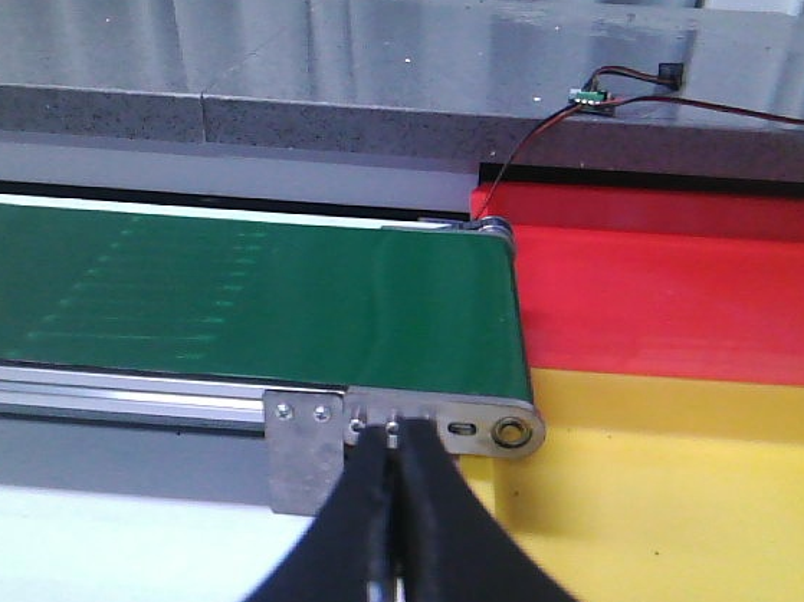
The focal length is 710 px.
How far does the green conveyor belt sit to either side of the jaws in mm? Answer in JSON. Count left as positive.
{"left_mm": -5}

Distance from the jaw tips to the green conveyor belt along the approach axis in mm? Answer in JSON.
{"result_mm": 221}

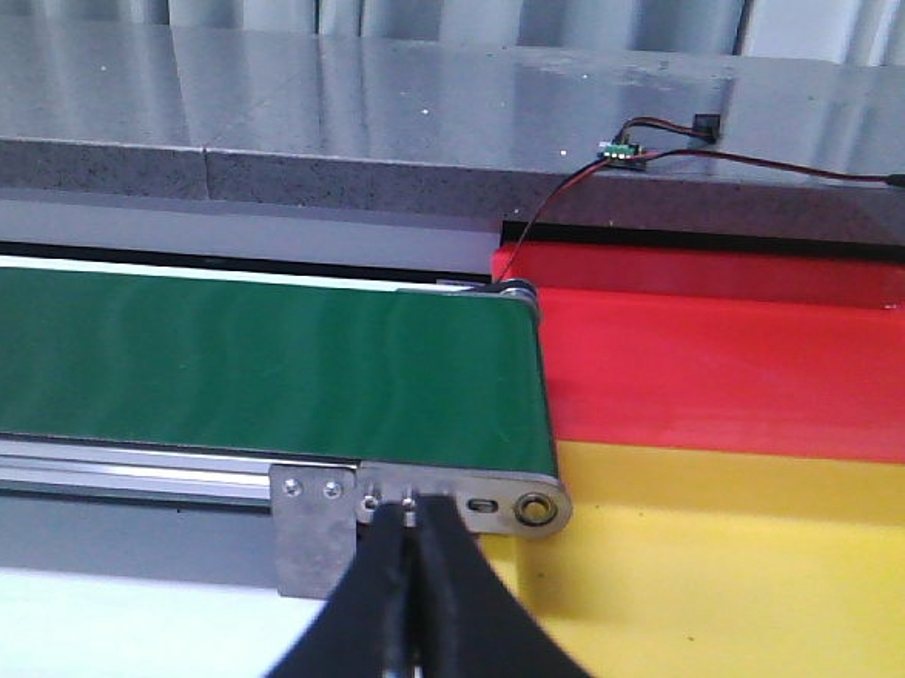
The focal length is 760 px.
Distance from the jaw tips to the green conveyor belt along the approach axis in mm? Answer in JSON.
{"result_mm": 221}

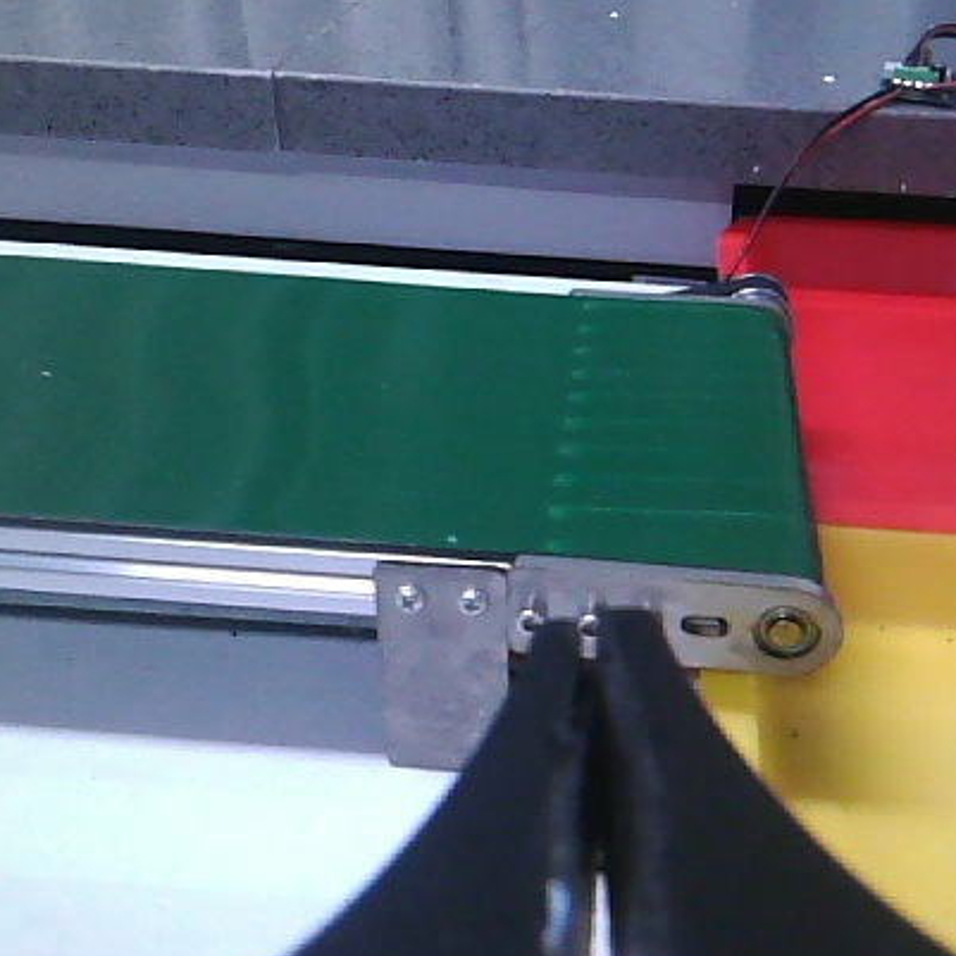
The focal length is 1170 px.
Distance from the jaw tips to the green conveyor belt along the approach axis in mm? Answer in JSON.
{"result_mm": 226}

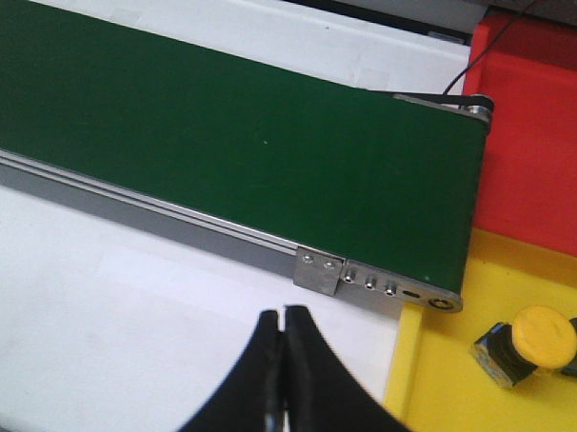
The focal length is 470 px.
Distance from the jaw tips to the yellow tray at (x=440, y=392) along the approach axis in mm? Answer in JSON.
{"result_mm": 179}

